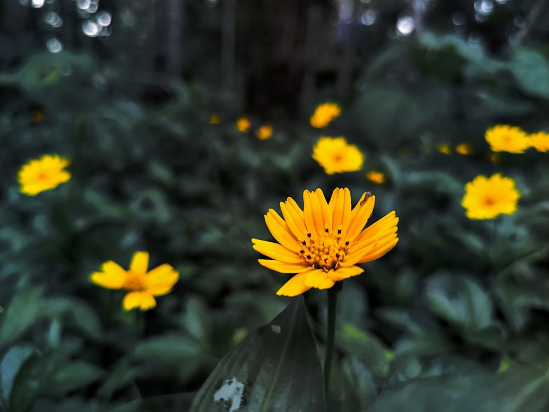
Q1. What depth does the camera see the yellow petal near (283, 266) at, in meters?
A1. ~0.100 m.

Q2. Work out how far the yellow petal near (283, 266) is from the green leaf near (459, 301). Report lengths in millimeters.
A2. ~110 mm.

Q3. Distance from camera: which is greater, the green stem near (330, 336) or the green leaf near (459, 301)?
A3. The green leaf.

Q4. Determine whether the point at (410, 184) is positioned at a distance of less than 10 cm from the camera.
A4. No.

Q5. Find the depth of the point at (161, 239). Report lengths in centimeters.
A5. ~26.7 cm.

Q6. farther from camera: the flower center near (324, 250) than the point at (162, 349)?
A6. No.

